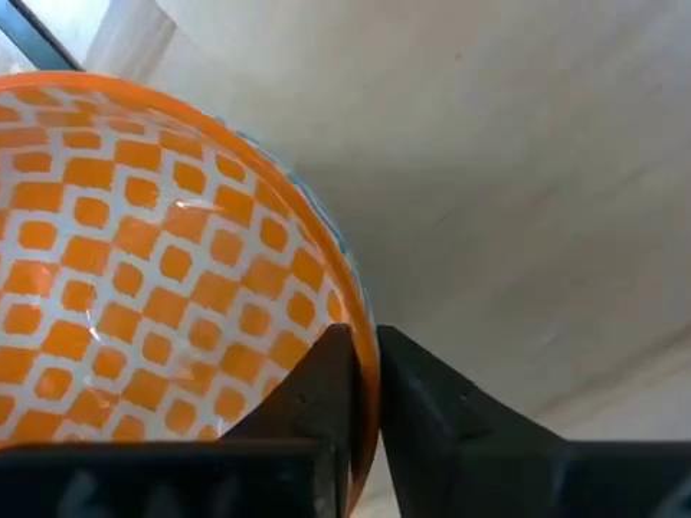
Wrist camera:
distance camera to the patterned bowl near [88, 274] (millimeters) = 135
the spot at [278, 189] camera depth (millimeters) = 86
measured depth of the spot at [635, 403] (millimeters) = 123
